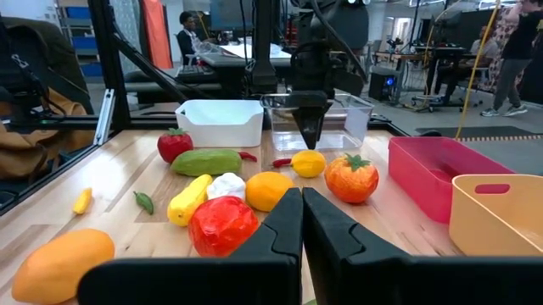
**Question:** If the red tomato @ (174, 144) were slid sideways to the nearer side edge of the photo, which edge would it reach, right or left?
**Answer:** left

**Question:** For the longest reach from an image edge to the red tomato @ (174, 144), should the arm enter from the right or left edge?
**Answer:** right

